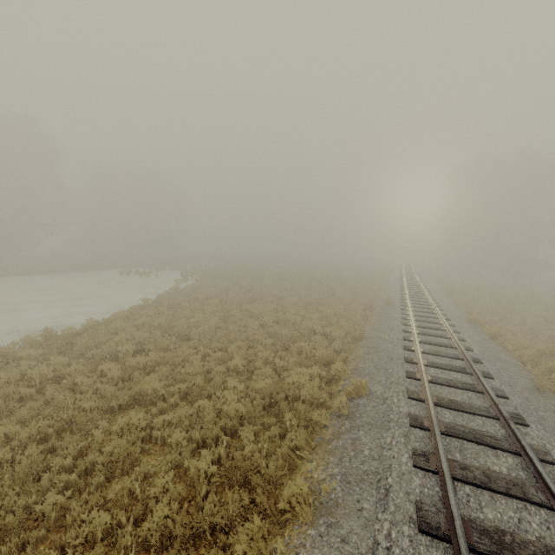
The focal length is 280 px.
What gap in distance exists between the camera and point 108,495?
4441 mm

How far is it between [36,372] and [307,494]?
791 cm

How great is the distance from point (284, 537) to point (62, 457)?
4268 mm

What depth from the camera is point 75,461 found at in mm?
5586

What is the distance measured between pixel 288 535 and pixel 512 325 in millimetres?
18119

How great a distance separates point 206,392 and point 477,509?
6.31 m

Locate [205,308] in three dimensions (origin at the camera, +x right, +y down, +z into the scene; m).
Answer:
(-4.14, 1.78, 16.05)

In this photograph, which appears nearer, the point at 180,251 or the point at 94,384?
the point at 94,384

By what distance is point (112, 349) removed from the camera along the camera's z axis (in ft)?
32.6

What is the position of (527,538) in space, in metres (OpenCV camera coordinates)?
(3.41, 3.55, 3.78)

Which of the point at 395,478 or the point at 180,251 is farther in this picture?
the point at 180,251

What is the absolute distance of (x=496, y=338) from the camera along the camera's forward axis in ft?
47.1

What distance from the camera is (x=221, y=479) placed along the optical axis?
504 cm

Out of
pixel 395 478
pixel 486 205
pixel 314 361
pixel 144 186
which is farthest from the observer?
pixel 144 186

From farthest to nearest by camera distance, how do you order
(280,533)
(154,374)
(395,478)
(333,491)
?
(154,374) > (395,478) > (333,491) > (280,533)

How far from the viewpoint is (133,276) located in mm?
32219

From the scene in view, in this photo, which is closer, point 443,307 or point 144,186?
point 443,307

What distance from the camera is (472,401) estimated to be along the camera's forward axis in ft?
23.6

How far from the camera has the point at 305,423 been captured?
20.5ft
